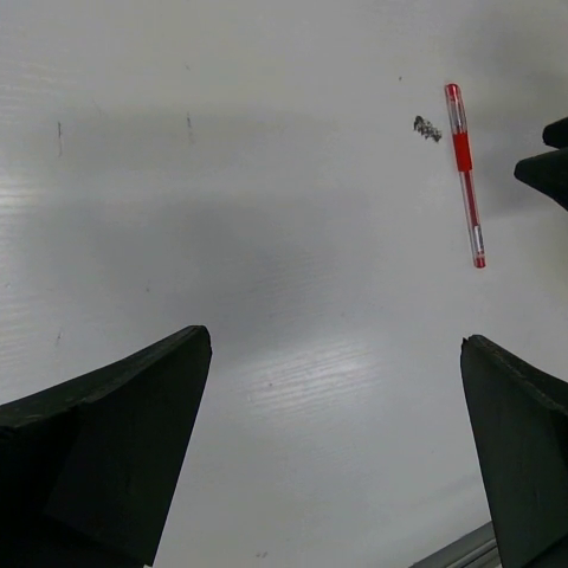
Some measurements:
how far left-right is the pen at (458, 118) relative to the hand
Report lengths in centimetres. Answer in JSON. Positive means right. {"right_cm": 8.6}
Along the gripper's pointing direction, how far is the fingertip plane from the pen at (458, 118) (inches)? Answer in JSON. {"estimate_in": 9.6}
